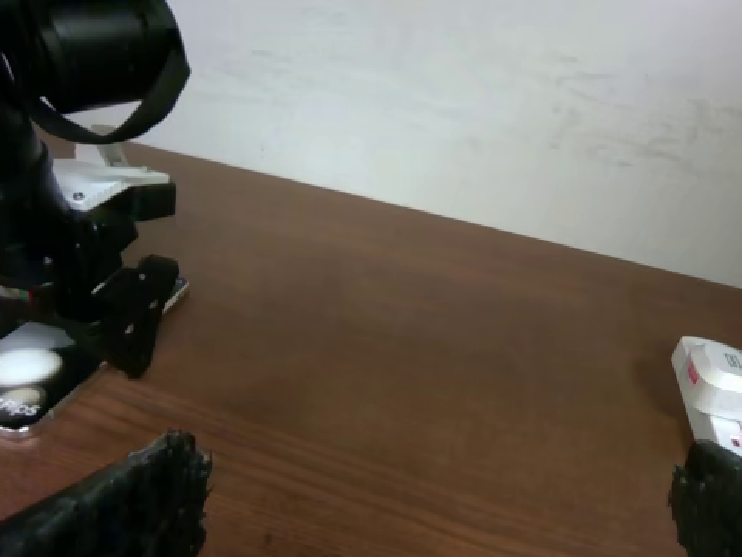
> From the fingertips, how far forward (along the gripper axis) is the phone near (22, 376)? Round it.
About 17 cm.
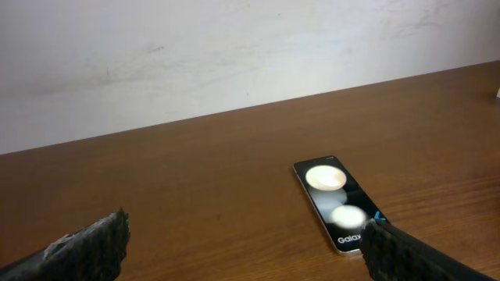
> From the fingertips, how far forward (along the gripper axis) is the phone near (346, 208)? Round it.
About 17 cm.
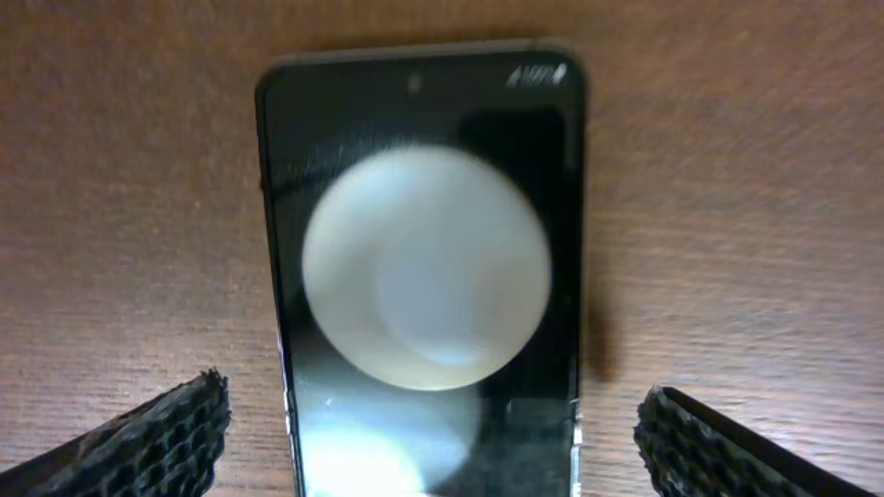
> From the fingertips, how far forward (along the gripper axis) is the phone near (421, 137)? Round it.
About 3 cm.
